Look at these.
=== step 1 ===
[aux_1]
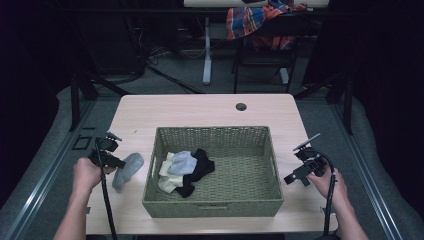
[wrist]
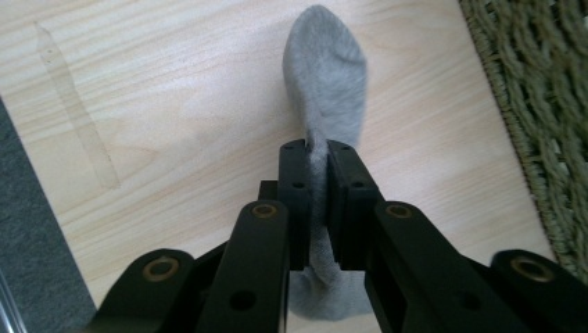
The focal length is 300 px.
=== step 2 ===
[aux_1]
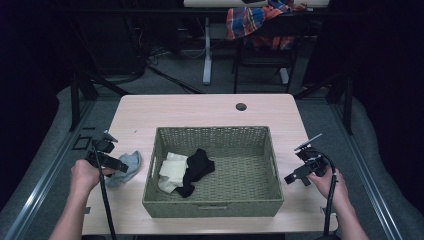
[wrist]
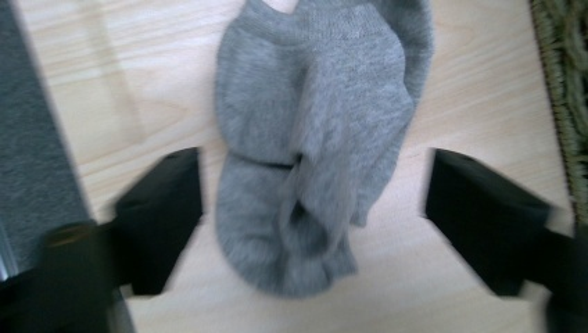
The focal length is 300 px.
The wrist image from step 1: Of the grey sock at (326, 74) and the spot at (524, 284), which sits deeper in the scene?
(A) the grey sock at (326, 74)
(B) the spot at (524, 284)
A
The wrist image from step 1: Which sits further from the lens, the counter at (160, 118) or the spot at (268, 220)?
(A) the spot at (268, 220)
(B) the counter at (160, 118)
B
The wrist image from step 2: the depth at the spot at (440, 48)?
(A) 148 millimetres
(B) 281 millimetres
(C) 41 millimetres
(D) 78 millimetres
A
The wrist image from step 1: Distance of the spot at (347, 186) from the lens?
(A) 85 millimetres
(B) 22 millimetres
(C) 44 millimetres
A
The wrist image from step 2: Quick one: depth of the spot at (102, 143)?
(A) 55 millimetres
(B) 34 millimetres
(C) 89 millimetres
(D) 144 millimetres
D
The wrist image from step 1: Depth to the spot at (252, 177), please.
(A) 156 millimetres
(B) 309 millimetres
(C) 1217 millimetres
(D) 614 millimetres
A
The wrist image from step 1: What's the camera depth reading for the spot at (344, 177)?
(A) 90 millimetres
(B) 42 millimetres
A
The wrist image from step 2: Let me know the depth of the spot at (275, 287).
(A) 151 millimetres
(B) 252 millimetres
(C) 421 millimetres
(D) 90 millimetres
A
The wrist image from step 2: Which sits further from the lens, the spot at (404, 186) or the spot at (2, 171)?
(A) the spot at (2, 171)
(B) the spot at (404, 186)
A
